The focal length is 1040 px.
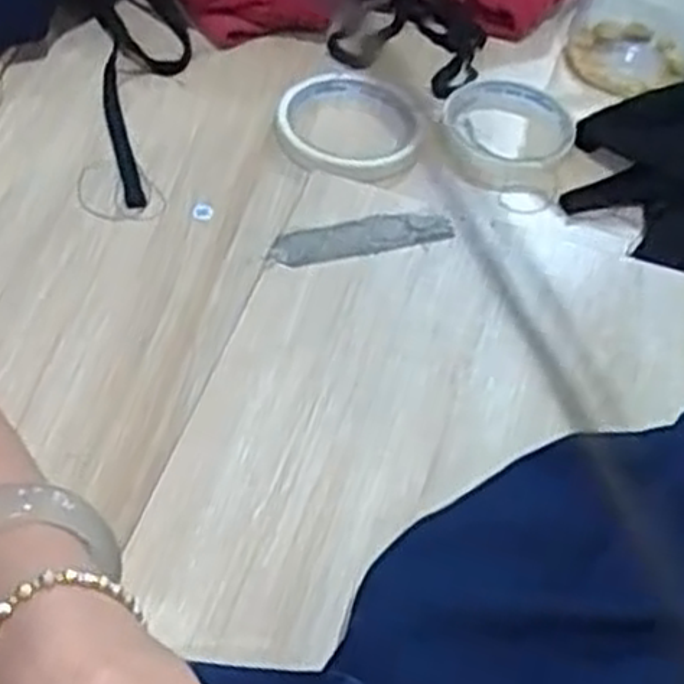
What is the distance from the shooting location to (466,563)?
41.2cm

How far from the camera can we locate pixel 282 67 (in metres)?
0.719

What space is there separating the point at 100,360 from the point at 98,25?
291 millimetres

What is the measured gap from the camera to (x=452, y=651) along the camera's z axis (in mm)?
381

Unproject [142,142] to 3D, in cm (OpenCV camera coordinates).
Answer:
(-12.6, -12.5, 64.6)

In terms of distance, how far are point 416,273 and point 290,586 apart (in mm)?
191

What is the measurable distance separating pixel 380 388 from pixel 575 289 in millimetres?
133

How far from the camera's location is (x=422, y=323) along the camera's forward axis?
525mm

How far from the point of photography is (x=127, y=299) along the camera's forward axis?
1.876 ft

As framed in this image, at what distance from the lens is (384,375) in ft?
1.644

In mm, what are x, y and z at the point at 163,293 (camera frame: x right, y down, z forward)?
(-100, -27, 578)

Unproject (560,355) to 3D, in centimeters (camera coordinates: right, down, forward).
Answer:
(10.7, 0.7, 51.7)

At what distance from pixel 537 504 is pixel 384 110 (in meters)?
0.336

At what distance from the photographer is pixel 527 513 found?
1.444 ft

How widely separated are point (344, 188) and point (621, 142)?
0.708 feet

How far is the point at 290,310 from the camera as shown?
52.4cm

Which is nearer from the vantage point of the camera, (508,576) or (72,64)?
(508,576)

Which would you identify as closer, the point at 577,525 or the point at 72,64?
the point at 577,525

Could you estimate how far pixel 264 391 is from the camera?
19.25 inches

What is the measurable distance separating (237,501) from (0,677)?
8.92 inches
